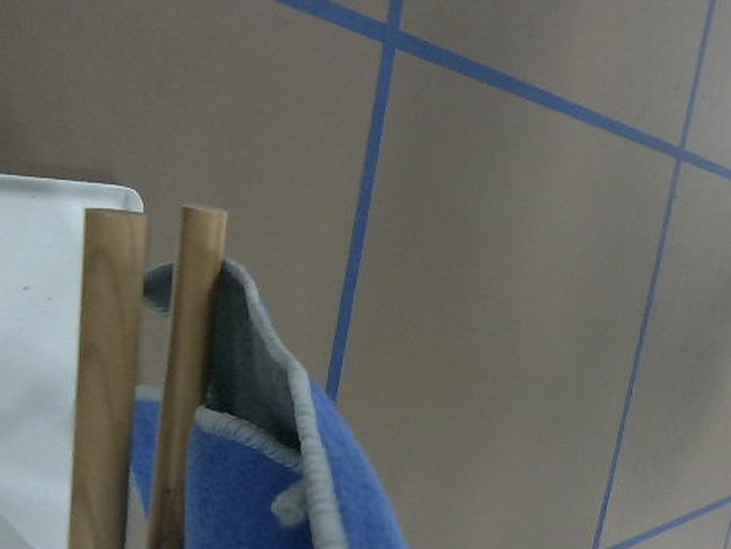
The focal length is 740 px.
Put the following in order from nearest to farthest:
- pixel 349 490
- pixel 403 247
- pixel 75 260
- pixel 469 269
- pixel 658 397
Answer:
pixel 349 490 < pixel 75 260 < pixel 403 247 < pixel 469 269 < pixel 658 397

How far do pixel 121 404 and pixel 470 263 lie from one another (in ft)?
1.128

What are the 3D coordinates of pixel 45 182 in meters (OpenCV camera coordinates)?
(-0.128, -0.037, 0.293)

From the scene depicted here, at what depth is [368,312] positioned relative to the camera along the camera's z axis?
0.440 metres

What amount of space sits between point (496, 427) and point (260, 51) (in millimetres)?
338

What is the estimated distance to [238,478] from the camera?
0.159 meters

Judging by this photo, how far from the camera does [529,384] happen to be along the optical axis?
1.916ft

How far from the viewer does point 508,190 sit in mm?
515

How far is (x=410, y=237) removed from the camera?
0.453 metres

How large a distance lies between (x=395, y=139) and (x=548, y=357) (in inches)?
10.08

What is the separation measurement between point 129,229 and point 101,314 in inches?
0.86

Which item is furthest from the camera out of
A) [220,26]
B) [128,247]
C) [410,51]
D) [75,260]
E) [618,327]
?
[618,327]

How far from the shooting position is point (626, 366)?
27.52 inches

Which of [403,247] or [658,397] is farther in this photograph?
[658,397]

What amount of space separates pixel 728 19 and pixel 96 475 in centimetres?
72.5

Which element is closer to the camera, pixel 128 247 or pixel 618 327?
pixel 128 247

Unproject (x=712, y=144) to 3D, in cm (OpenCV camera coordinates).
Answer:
(34.0, -12.8, 73.7)

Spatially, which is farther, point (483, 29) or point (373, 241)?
point (483, 29)

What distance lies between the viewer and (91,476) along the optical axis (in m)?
0.184

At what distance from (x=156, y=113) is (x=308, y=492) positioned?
22.4cm

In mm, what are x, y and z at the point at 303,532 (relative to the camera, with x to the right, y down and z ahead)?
(-13, 53, 151)

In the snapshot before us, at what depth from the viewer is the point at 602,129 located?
588mm

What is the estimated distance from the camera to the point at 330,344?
0.423m
